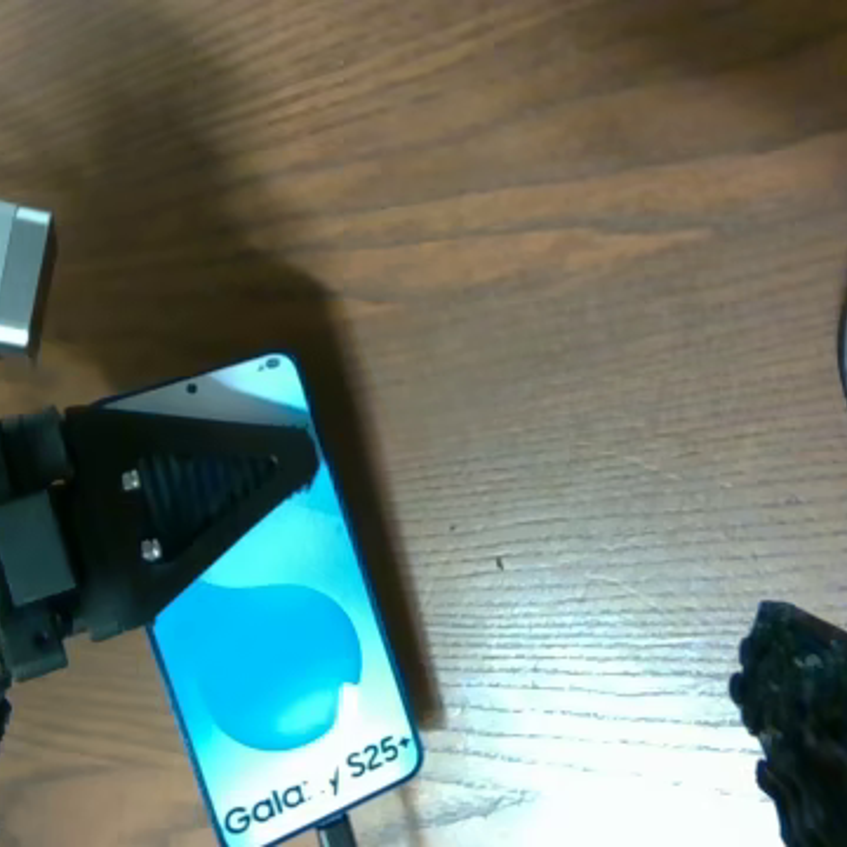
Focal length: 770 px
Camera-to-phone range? around 25.9 cm
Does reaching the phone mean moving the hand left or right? left
